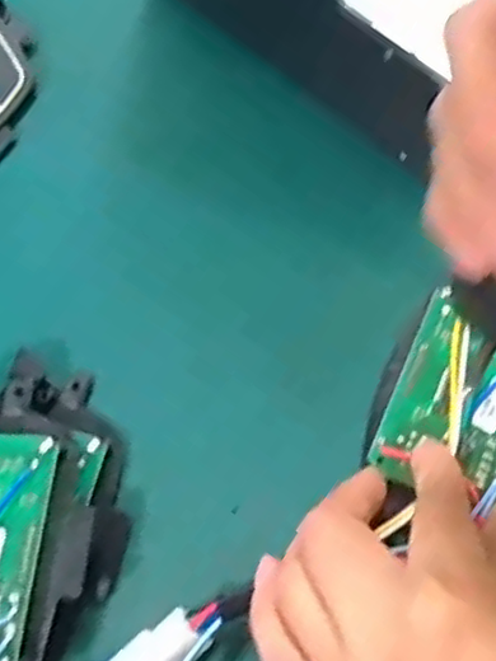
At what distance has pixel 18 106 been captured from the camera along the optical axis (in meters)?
0.356

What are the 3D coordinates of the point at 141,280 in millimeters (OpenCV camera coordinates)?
(-52, -26, 404)

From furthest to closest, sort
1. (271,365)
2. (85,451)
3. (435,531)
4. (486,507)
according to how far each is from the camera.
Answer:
1. (271,365)
2. (85,451)
3. (486,507)
4. (435,531)

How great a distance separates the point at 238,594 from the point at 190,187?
21.6 centimetres

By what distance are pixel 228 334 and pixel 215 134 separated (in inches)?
4.18

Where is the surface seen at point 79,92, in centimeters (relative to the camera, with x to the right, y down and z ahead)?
(-8.4, -12.1, 40.5)

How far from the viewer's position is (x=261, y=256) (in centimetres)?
41.3

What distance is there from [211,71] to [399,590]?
28.8cm

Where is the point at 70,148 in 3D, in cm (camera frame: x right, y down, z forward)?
(-8.8, -9.3, 40.5)

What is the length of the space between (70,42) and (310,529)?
0.281 m

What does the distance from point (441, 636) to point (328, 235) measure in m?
0.246

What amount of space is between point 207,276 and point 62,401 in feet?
0.404

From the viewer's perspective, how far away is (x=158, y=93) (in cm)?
40.8

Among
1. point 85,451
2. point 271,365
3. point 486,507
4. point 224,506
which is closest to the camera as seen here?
point 486,507

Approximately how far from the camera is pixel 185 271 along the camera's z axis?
41.0 centimetres

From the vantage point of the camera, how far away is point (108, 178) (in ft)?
1.339

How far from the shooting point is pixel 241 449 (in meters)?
0.379

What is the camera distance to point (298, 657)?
0.237 meters

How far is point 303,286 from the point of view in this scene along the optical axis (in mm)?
409

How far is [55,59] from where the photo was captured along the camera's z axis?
400mm

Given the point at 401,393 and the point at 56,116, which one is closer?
the point at 401,393

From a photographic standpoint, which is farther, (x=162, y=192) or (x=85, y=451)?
(x=162, y=192)

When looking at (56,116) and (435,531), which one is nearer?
(435,531)
